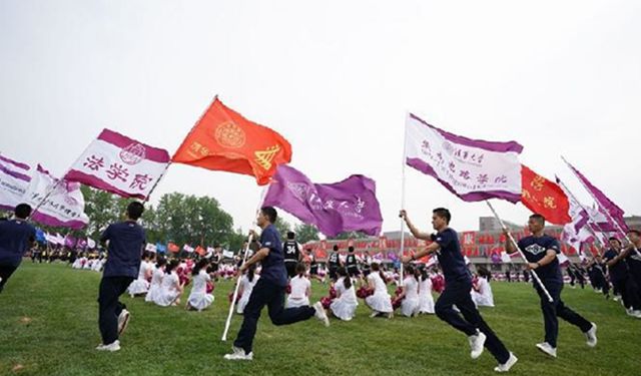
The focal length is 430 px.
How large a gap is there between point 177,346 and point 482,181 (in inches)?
255

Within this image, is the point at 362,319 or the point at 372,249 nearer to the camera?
the point at 362,319

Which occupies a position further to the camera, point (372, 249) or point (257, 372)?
point (372, 249)

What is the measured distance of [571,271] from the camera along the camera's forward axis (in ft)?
105

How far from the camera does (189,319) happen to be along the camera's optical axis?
392 inches

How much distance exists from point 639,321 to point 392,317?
6470 mm

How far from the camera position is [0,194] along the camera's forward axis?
1297 centimetres

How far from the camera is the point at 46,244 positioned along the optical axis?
51938mm

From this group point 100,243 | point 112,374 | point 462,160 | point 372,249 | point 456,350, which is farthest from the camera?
point 372,249

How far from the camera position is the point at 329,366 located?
5.78 meters

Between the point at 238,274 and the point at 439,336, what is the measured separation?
4.31 metres

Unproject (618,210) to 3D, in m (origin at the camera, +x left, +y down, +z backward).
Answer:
(-9.53, 0.70, -13.90)

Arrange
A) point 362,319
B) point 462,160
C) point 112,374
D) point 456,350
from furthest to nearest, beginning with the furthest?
point 362,319
point 462,160
point 456,350
point 112,374

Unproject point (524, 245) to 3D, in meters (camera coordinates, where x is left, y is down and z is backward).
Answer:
(-3.49, 0.98, -7.45)

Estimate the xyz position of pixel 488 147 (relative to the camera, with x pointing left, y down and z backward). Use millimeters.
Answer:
(-3636, -868, -9422)

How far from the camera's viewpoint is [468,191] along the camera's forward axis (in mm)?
8883

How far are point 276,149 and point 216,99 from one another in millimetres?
1649

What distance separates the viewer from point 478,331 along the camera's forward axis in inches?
240

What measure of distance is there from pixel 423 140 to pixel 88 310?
29.4ft

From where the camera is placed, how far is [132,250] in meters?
6.46

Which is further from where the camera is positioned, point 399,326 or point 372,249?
point 372,249

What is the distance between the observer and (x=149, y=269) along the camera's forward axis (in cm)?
1622

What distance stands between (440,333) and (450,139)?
13.6 feet
